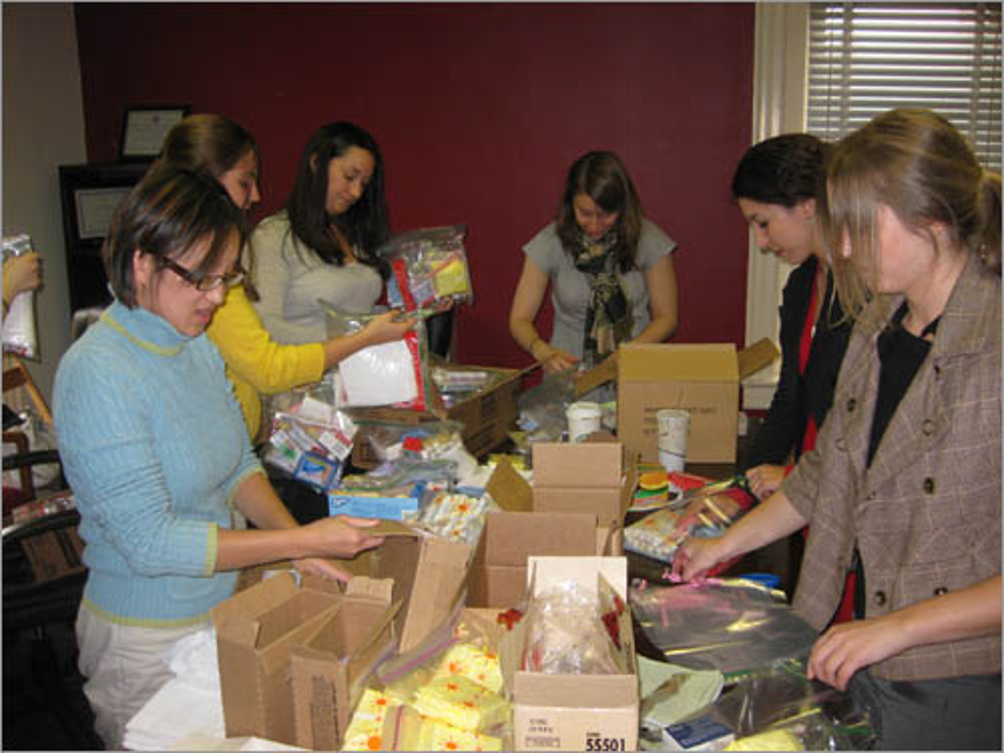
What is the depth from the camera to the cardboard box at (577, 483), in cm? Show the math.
Opposite edges: (531, 483), (635, 483)
True size across the line of sight ≈ 21.2 cm
Size in the image = 635 − 531 = 104 px
Focal length ≈ 880 px
Depth = focal length × true size ÷ size in the image = 880 × 21.2 ÷ 104 = 179.4 cm
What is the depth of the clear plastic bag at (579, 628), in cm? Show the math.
Opposite edges: (522, 662), (624, 662)
True size across the line of sight ≈ 14.7 cm
Size in the image = 624 − 522 = 102 px
Depth = focal length × true size ÷ size in the image = 880 × 14.7 ÷ 102 = 126.8 cm
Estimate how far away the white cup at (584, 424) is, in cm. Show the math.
Opposite edges: (578, 401), (578, 441)
True size across the line of sight ≈ 11.0 cm
Size in the image = 441 − 401 = 40 px
Depth = focal length × true size ÷ size in the image = 880 × 11.0 ÷ 40 = 242.0 cm
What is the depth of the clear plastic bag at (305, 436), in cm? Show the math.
Opposite edges: (273, 416), (351, 454)
True size across the line of sight ≈ 22.3 cm
Size in the image = √((351 − 273)² + (454 − 416)²) = 87 px
Depth = focal length × true size ÷ size in the image = 880 × 22.3 ÷ 87 = 225.6 cm
